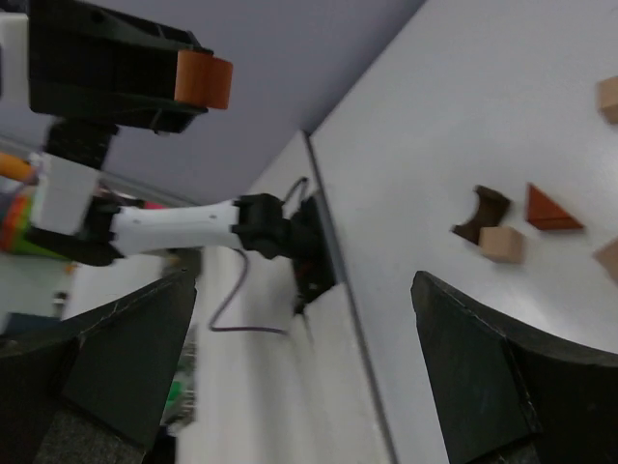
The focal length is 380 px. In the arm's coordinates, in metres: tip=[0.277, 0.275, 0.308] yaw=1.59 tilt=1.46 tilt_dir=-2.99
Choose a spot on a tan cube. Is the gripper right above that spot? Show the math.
Tan cube: pixel (500, 244)
Spot straight below the gripper: (593, 367)
Gap right in the picture: about -0.035 m
Gap up in the picture: about 0.119 m
Picture right, in the arm's axes = (cos(yaw), sin(yaw)) = (cos(1.59), sin(1.59)) = (-0.019, 1.000)
Picture up, in the arm's axes = (-sin(yaw), cos(yaw)) = (-1.000, -0.019)
Move = gap right * picture right + gap up * picture up = -0.035 * (-0.019, 1.000) + 0.119 * (-1.000, -0.019) = (-0.118, -0.037) m
Goal = tip + move = (0.277, 0.275) + (-0.118, -0.037) = (0.159, 0.238) m
Length of the move = sqrt((-0.118)^2 + (-0.037)^2) = 0.124 m
Lined up (within 0.02 m)? 0.124 >= 0.02, so no
